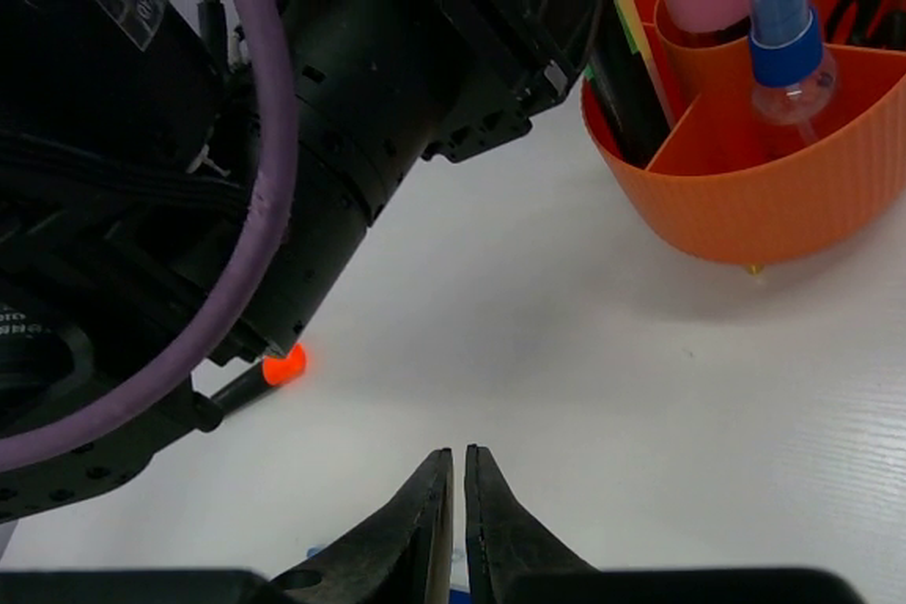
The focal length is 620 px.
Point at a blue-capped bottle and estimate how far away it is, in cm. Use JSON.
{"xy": [795, 66], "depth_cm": 22.1}
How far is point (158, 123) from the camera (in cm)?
13.0
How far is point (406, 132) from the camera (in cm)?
18.7
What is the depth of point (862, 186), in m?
0.261
